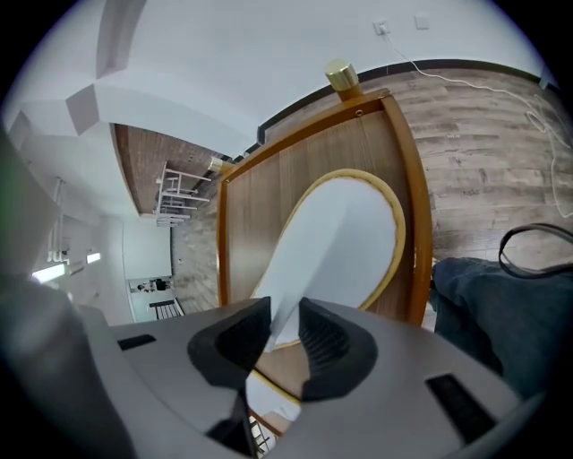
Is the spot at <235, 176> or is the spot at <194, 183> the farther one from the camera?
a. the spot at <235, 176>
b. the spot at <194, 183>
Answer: b
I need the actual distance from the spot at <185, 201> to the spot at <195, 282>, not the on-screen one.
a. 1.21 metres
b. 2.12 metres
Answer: b
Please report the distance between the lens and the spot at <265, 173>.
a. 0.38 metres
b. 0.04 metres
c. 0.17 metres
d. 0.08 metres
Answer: c
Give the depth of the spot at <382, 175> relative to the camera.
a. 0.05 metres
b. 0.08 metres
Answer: b
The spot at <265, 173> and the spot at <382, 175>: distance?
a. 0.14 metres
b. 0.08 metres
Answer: a
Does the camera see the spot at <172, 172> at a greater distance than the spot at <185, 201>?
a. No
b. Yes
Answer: a
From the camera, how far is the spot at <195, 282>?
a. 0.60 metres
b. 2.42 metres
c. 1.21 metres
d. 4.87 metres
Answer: b
